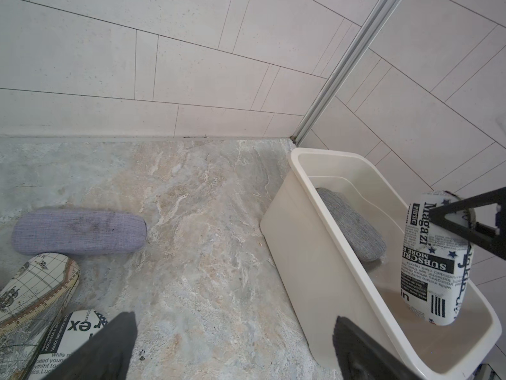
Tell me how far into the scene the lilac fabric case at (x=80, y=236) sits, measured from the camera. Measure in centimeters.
29.0 cm
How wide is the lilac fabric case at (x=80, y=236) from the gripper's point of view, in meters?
0.063 m
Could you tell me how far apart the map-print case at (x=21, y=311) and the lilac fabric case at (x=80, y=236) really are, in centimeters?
9.2 cm
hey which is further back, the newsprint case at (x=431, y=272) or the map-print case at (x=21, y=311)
the newsprint case
